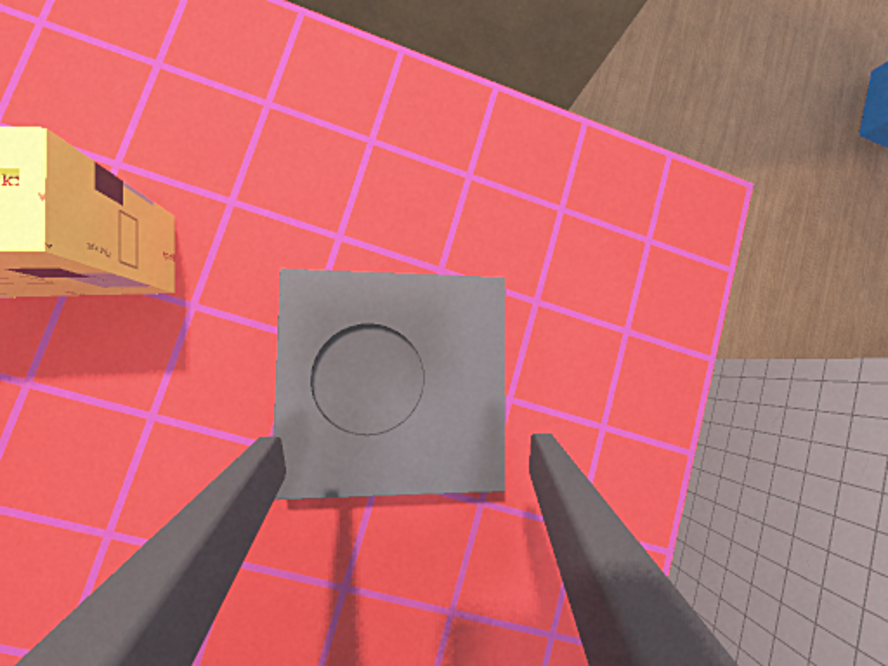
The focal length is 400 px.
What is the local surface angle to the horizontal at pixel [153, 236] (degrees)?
90°
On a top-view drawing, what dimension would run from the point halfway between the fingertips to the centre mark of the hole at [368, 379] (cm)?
2.2 cm
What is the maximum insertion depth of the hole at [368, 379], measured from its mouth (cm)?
0.4 cm
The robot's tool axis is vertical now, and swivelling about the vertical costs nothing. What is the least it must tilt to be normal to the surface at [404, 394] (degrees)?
0°
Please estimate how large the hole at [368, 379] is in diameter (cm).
4.5 cm
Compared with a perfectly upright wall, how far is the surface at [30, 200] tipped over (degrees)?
90°
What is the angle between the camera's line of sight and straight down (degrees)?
9°
